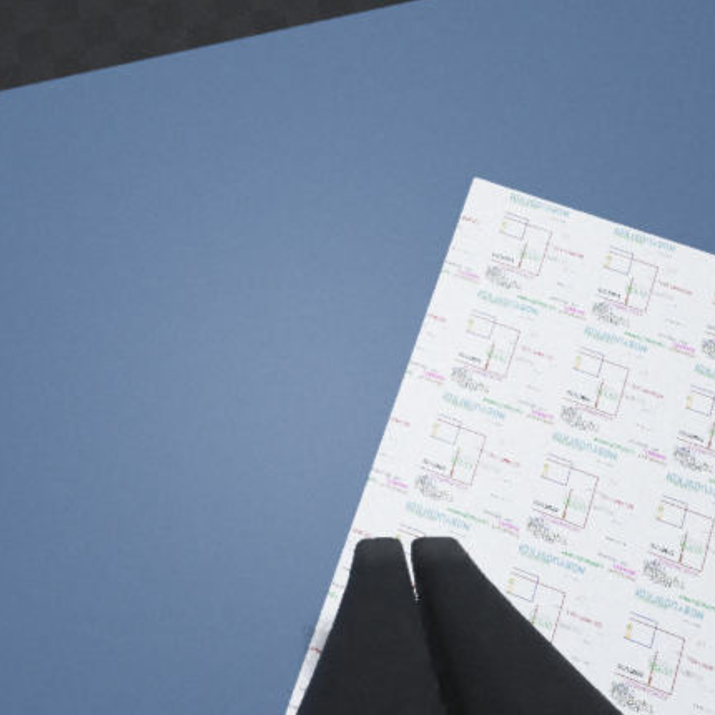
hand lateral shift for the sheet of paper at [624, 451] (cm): 13.2 right
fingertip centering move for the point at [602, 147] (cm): 13.6 right, then 5.6 up
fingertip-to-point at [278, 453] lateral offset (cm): 3.5 left
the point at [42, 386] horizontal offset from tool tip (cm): 15.5 left
